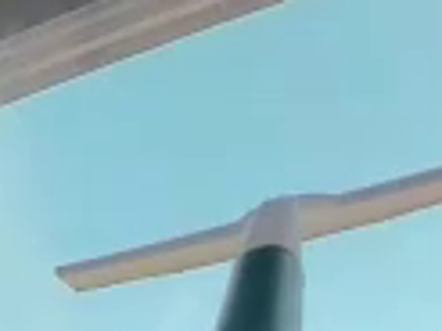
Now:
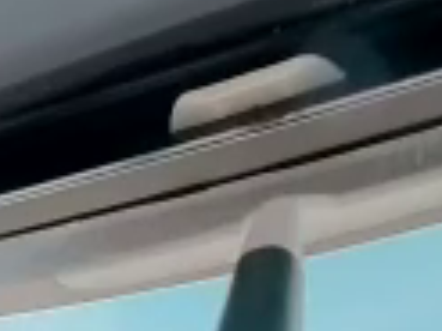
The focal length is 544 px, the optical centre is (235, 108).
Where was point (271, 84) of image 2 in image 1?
out of view
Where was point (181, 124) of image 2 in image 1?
out of view
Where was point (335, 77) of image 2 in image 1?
out of view
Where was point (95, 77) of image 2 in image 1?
out of view
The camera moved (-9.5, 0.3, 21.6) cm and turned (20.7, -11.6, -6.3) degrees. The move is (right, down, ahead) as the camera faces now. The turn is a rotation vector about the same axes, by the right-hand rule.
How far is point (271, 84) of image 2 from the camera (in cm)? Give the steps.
Same point in image 1: out of view, so can't triangulate
Depth ≈ 22.4 cm
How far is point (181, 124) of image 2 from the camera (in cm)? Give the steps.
Same point in image 1: out of view, so can't triangulate
Depth ≈ 23.3 cm
